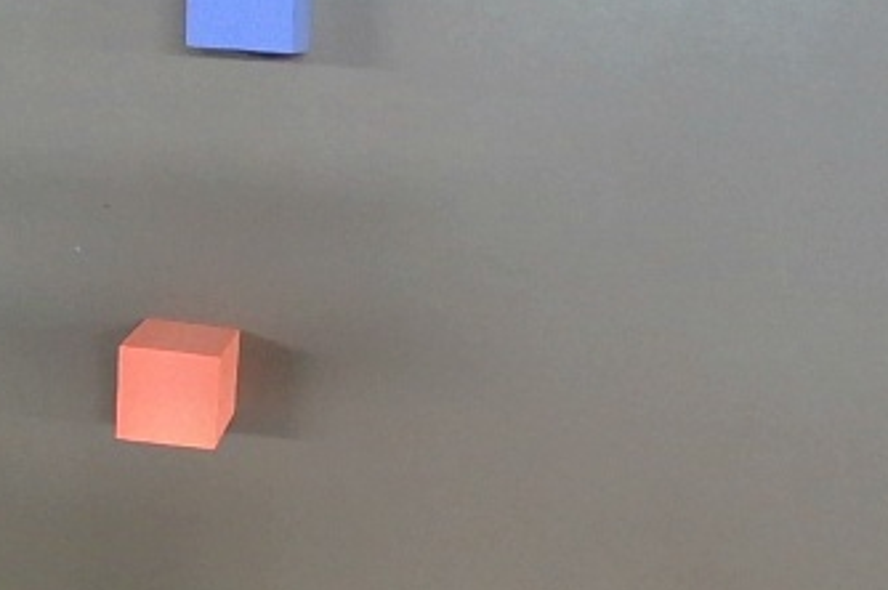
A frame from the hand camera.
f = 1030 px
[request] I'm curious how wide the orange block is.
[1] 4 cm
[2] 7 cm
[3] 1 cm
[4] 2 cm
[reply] 2
